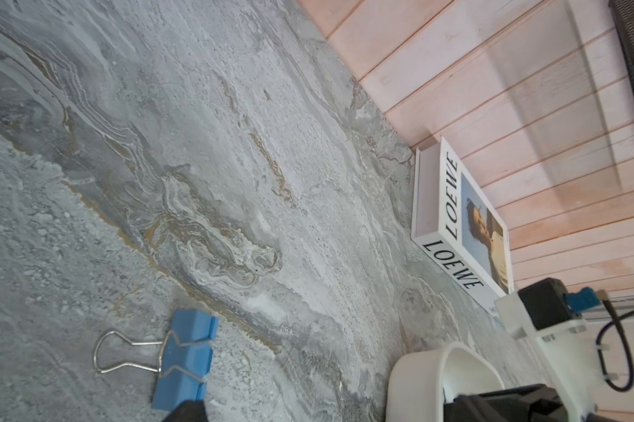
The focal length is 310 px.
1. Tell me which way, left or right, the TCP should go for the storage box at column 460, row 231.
right
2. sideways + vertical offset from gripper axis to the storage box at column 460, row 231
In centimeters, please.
right: 18.4 centimeters, then down: 10.3 centimeters
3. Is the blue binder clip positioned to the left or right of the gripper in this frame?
left
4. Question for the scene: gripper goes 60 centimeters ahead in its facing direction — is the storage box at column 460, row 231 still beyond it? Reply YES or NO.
NO
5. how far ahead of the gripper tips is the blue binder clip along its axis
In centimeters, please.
5.3 centimeters
